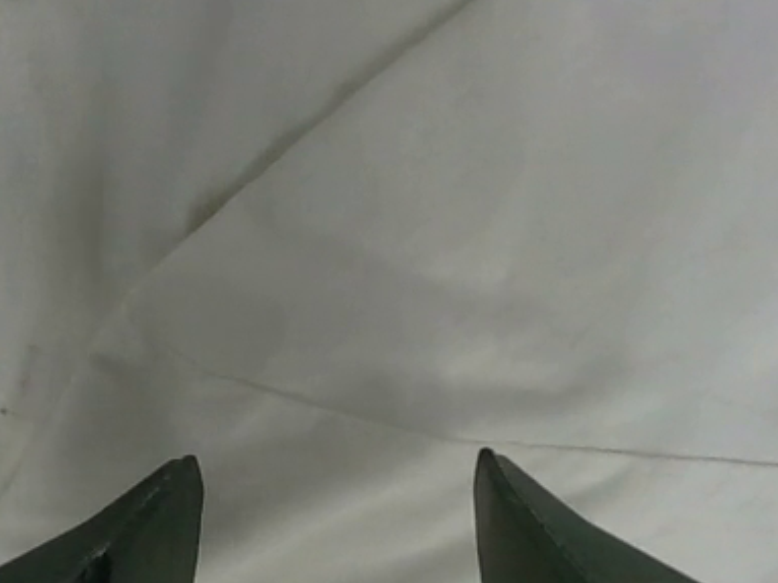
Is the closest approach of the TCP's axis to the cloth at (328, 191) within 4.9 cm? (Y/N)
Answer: Y
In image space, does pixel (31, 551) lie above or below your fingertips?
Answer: Pixel (31, 551) appears below the fingertips in the picture.
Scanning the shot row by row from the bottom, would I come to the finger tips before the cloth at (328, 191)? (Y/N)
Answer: Y.
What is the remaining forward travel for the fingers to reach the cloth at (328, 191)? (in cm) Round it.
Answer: Around 4 cm to go.
